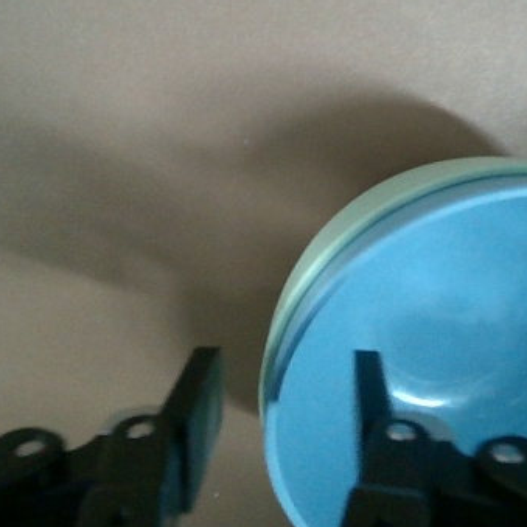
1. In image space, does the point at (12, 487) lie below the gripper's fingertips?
Yes.
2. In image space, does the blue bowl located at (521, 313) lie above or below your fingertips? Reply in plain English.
The blue bowl located at (521, 313) appears above the fingertips in the camera image.
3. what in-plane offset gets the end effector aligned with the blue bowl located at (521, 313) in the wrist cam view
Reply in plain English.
Correction is 3in right and 0in up.
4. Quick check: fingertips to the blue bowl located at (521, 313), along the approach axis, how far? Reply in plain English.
2in or so.
